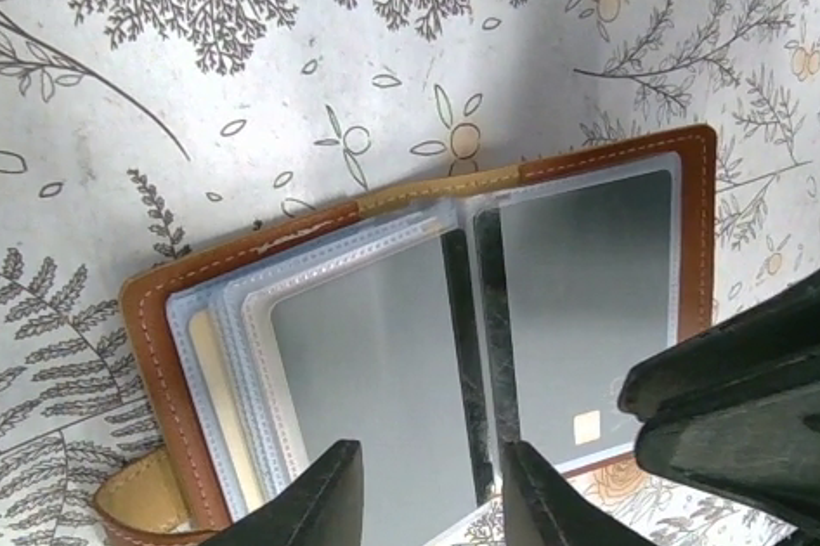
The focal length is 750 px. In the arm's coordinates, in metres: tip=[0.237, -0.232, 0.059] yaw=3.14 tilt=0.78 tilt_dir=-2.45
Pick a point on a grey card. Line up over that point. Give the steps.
Grey card: at (363, 328)
Going straight down, the gripper lands at: (342, 384)
Offset right in the picture: about 0.007 m
Offset up in the picture: about 0.012 m
Picture right, in the arm's axes = (cos(yaw), sin(yaw)) = (cos(3.14), sin(3.14)) = (-1.000, 0.002)
Picture up, in the arm's axes = (-sin(yaw), cos(yaw)) = (-0.002, -1.000)
Move = offset right * picture right + offset up * picture up = 0.007 * (-1.000, 0.002) + 0.012 * (-0.002, -1.000) = (-0.007, -0.012) m
Target = tip + move = (0.237, -0.232) + (-0.007, -0.012) = (0.230, -0.244) m
Distance to move = sqrt((-0.007)^2 + (-0.012)^2) = 0.014 m
Lined up before moving (within 0.02 m)? 0.014 < 0.02, so yes
